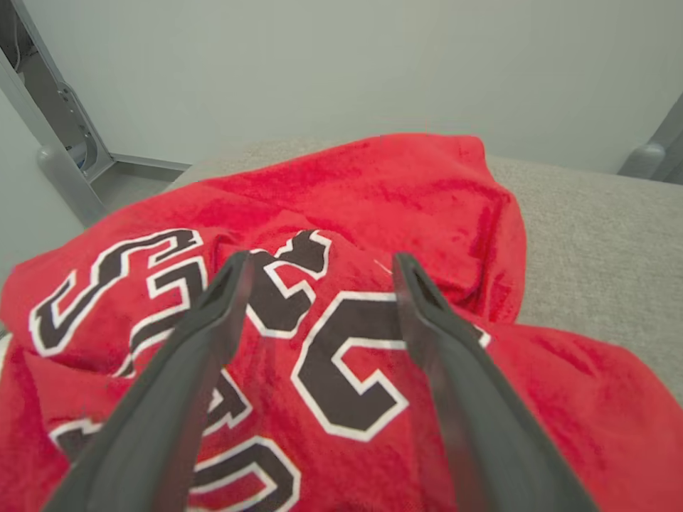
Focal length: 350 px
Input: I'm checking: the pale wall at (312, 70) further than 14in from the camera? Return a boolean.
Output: true
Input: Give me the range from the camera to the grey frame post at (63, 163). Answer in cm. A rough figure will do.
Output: approximately 46cm
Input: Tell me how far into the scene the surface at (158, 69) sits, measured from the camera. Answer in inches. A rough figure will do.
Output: approximately 21in
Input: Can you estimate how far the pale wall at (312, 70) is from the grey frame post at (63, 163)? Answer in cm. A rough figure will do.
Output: approximately 39cm
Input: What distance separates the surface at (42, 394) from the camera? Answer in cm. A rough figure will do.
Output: approximately 10cm
